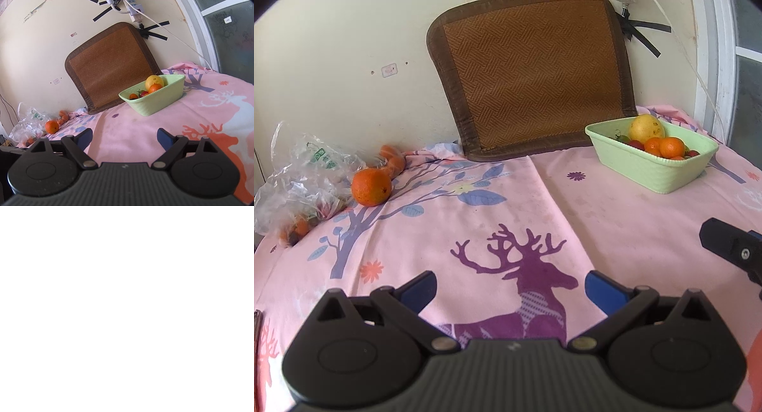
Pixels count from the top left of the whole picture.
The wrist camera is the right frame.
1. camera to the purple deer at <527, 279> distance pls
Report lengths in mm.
196
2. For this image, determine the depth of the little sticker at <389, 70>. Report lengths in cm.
36.3
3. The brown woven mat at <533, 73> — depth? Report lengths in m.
0.400
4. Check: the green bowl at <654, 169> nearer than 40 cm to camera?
Yes
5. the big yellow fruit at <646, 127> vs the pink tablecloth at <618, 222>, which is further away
big yellow fruit
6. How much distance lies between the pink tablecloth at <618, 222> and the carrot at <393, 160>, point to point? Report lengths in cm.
43.8
